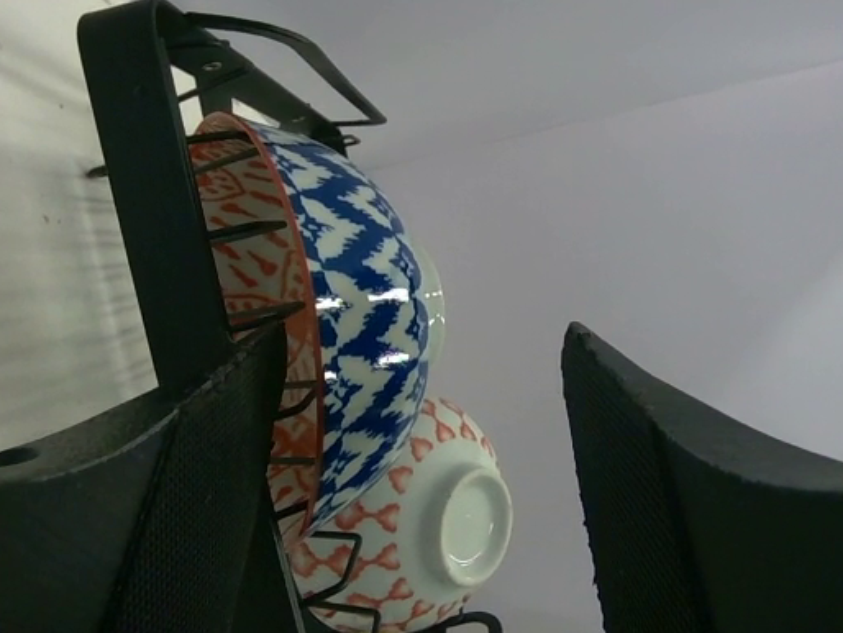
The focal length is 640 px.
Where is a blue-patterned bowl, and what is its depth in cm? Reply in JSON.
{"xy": [363, 261], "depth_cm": 14.5}
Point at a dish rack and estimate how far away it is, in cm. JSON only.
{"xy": [133, 43], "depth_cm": 14.1}
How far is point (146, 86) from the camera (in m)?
0.142
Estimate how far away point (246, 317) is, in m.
0.150
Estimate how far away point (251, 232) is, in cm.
15.0
